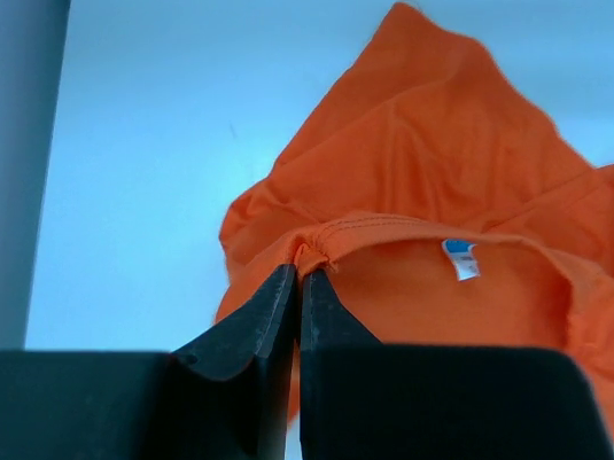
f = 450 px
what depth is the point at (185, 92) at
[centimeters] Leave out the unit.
44.6
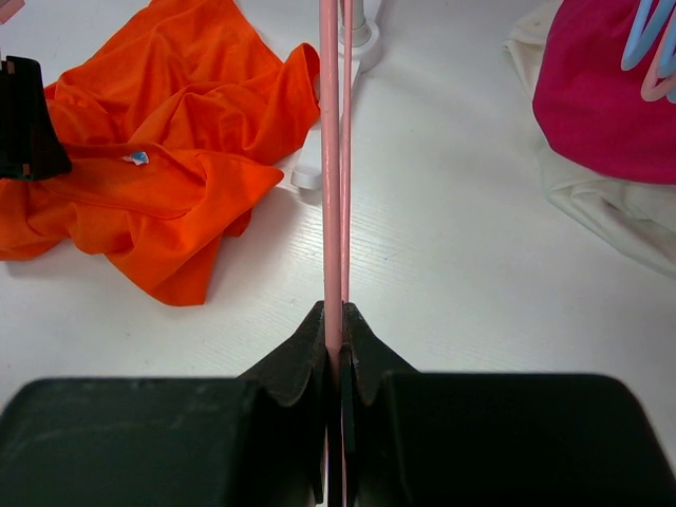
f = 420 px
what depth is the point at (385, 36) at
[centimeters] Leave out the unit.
48.0
